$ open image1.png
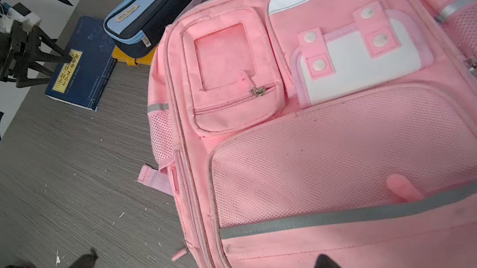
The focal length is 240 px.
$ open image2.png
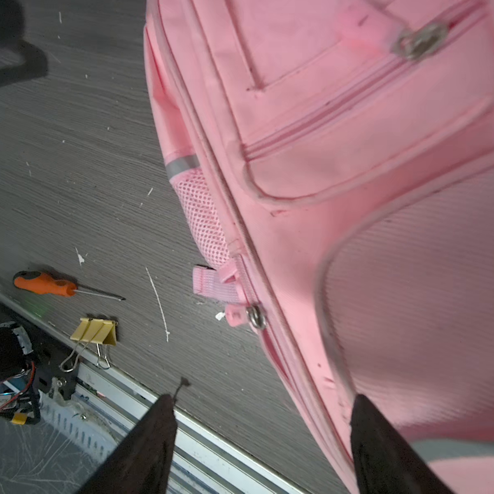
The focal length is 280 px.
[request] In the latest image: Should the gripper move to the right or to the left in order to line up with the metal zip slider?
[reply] right
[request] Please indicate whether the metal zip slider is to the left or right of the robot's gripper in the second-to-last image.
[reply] right
